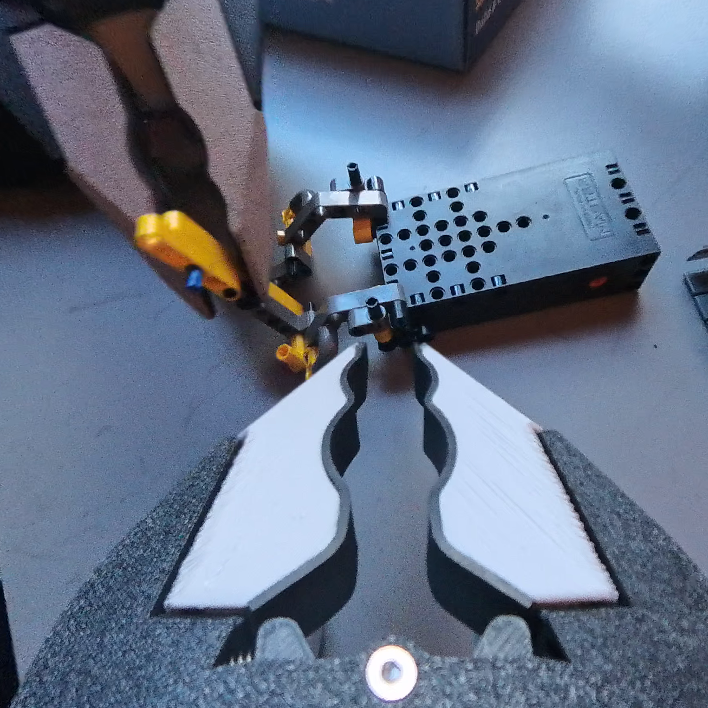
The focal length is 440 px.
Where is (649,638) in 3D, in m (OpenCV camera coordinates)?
(0.040, 0.039, 0.052)

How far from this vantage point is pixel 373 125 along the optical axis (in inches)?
10.34

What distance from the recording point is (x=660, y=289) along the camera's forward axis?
0.577 ft

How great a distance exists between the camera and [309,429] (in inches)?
3.83

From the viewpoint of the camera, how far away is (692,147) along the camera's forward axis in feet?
0.670

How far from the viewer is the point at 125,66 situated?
0.182 m

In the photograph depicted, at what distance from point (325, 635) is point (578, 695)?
126 mm

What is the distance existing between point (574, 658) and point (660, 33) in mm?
320

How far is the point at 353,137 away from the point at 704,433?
0.228m

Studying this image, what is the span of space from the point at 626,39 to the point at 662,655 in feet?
1.018

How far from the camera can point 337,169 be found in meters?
0.253

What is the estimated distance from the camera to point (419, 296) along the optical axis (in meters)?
0.175

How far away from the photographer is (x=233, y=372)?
0.686ft

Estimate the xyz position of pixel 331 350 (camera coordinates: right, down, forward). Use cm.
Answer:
(-0.8, 0.0, 18.3)

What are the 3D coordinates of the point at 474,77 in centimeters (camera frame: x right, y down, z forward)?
(7.1, -15.7, 26.1)

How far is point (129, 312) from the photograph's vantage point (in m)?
0.241

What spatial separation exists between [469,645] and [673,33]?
0.322 metres
